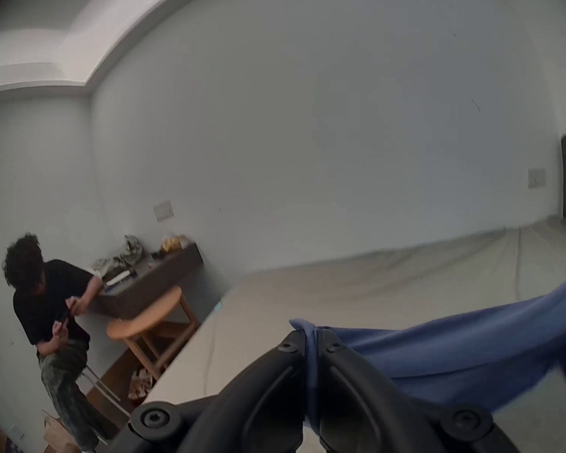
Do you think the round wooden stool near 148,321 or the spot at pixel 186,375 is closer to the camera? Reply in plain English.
Pretty sure it's the spot at pixel 186,375.

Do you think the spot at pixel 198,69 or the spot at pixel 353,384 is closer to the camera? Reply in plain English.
Pretty sure it's the spot at pixel 353,384.

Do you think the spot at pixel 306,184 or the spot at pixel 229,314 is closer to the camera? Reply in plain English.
Pretty sure it's the spot at pixel 229,314.

